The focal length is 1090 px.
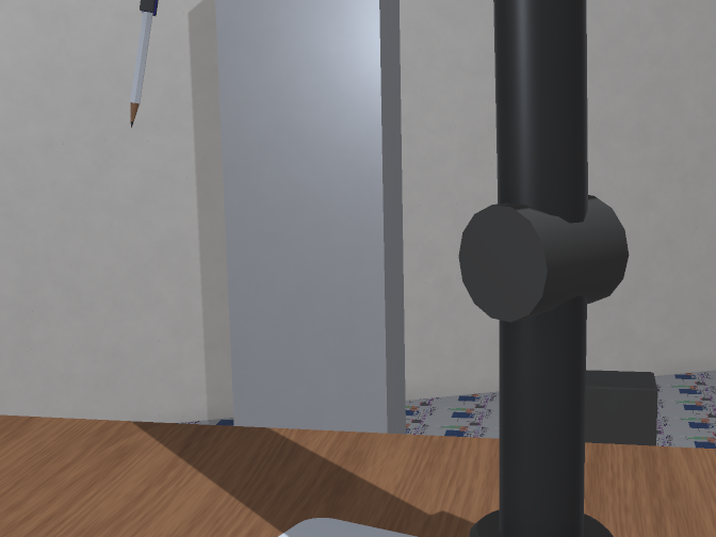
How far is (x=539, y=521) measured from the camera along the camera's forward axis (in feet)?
1.864

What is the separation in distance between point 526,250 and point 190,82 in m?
2.379

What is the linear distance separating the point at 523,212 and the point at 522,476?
140 mm

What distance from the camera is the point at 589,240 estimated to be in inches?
21.47

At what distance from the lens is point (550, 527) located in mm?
569

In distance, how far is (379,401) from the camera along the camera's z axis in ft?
7.419

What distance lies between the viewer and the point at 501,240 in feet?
1.784

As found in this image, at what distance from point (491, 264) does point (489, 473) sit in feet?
0.885

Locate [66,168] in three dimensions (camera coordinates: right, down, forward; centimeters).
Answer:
(-74.4, -25.4, 276.2)

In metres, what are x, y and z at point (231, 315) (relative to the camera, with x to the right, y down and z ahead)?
(-0.267, 0.100, 2.294)

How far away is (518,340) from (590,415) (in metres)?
1.968

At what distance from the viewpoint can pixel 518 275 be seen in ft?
1.765

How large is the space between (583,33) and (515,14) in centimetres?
3.6

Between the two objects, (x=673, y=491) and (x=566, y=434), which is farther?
(x=673, y=491)

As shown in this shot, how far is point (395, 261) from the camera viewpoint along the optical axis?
2344 millimetres

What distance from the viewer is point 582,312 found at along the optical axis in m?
0.558

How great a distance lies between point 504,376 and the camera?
1.869ft

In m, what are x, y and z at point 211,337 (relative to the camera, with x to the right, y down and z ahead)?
(-0.396, 0.186, 2.931)

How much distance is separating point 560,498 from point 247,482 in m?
0.274
